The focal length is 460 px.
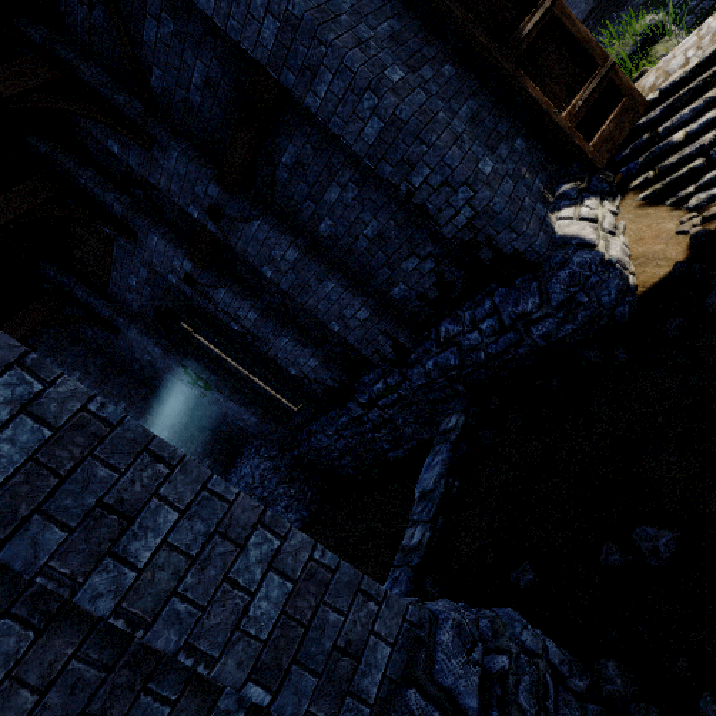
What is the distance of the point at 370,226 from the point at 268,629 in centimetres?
559

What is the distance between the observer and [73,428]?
7.78ft

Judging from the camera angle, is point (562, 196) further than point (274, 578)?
Yes

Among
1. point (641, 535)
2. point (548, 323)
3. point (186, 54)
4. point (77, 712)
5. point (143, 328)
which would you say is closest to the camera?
point (77, 712)

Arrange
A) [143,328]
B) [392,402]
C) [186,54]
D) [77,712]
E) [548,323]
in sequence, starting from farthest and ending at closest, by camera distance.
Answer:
[143,328]
[392,402]
[186,54]
[548,323]
[77,712]

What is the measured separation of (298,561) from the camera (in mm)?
2624

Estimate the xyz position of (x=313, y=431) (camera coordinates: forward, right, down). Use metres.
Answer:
(11.63, -1.12, 1.89)

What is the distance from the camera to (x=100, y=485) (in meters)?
2.32

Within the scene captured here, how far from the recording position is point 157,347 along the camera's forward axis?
11.8 m

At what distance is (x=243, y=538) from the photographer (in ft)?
8.31

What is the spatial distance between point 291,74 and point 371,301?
339cm

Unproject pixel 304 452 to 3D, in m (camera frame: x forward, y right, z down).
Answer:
(12.18, -1.41, 2.55)

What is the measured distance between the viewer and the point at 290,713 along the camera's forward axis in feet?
7.55

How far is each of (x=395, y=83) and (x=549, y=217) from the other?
2518 millimetres

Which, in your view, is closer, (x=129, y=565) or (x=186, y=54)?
(x=129, y=565)

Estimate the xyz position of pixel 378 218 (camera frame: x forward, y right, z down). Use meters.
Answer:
(6.65, 0.31, -1.99)

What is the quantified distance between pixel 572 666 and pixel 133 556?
2.85 meters

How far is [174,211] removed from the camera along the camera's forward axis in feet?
27.6

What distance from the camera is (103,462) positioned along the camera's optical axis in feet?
7.77

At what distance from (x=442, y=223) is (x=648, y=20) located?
9.13m

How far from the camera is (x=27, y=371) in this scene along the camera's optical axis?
2.38 metres

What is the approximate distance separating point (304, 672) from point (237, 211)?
6.54 meters
